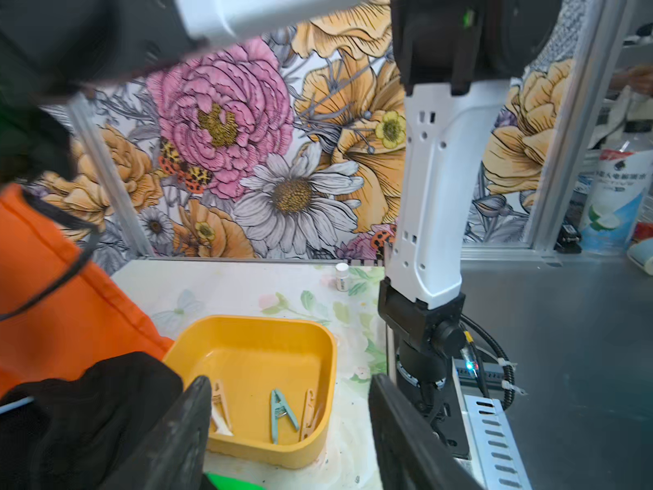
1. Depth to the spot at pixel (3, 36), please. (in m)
Depth: 0.070 m.
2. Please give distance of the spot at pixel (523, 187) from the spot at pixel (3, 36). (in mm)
It's about 695 mm.
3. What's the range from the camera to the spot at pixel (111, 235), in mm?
Approximately 719 mm.
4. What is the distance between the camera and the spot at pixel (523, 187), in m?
Depth: 0.579 m.
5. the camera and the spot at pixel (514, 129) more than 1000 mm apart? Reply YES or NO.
NO
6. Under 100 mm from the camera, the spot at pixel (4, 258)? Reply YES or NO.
NO
